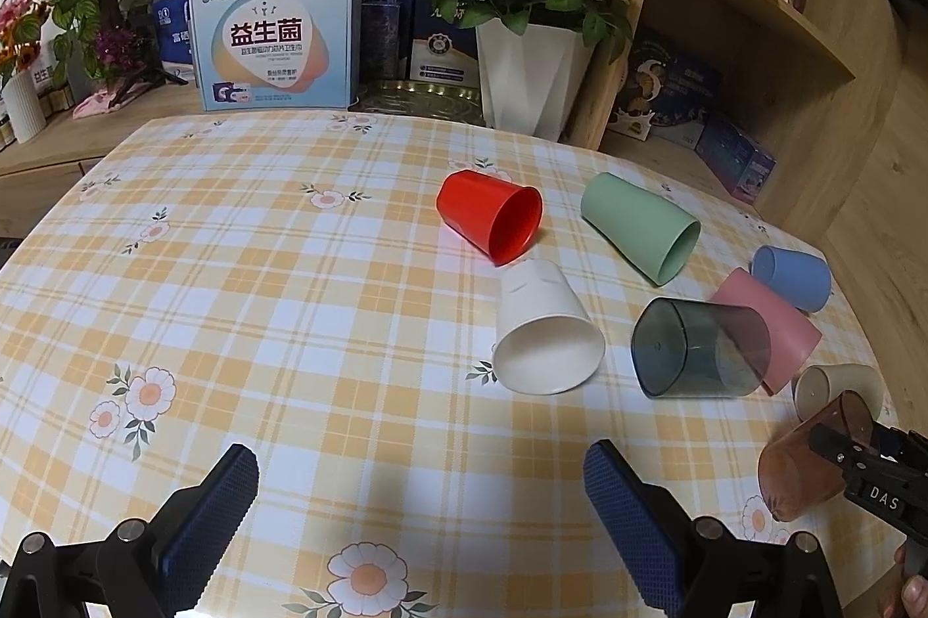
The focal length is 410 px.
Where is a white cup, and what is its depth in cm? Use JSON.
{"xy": [547, 350], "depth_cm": 22.6}
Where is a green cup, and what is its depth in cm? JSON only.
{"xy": [649, 228], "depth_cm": 29.0}
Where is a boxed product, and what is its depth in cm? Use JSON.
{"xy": [277, 39], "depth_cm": 46.6}
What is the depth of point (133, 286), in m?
0.264
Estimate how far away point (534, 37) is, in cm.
37.5
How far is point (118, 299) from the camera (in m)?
0.255
